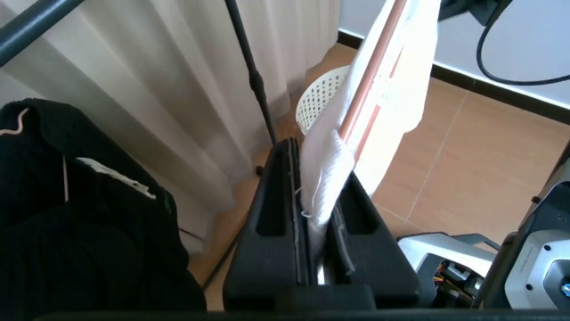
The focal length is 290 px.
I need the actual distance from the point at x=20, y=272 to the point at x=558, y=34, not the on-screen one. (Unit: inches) I'd say 68.3 in.
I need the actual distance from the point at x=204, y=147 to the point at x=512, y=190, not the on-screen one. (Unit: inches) I'd say 53.2 in.
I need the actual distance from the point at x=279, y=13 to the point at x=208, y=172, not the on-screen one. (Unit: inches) I'd say 26.0 in.
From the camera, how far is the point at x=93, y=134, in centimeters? I'd estimate 51.3 cm.
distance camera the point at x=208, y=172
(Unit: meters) About 1.130 m from the camera.
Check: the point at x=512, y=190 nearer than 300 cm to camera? Yes.
